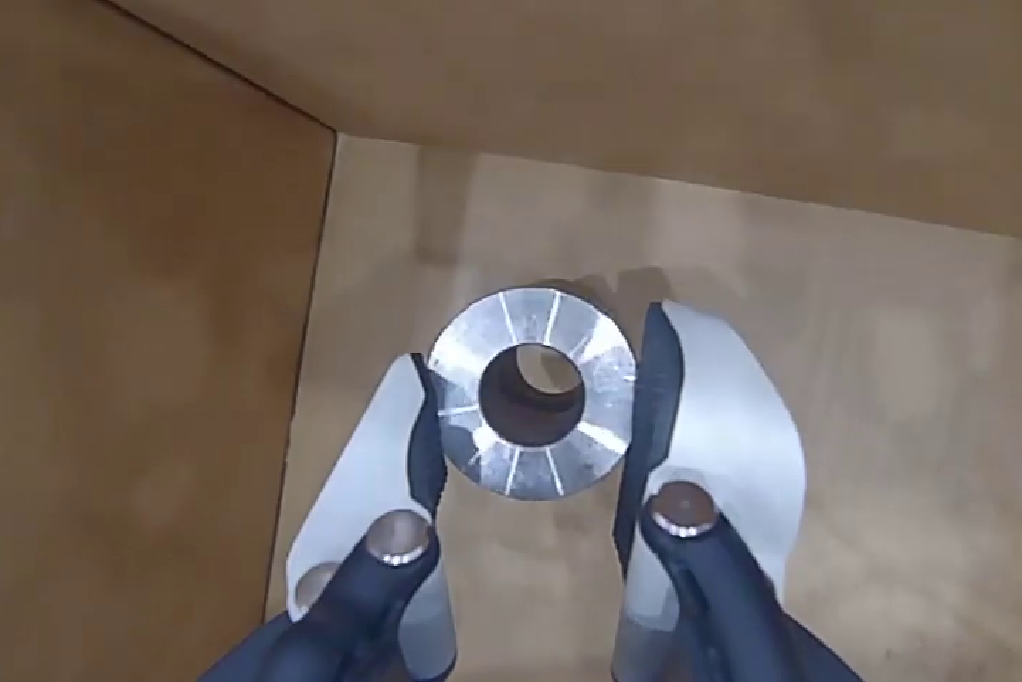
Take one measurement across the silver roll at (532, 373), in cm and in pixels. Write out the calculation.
Actual span ≈ 3.6 cm
Edge pixels: (517, 288), (556, 496)
Span in pixels = √((556 − 517)² + (496 − 288)²) = 212 px
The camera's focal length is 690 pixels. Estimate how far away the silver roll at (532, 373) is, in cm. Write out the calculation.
Distance = focal length × actual span / span in pixels = 690 × 3.6 / 212 = 11.7 cm
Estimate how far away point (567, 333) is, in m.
0.12
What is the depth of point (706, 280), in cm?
19.1
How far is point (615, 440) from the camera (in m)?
0.12
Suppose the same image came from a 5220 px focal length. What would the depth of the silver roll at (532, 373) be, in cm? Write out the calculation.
Distance = focal length × actual span / span in pixels = 5220 × 3.6 / 212 = 88.6 cm
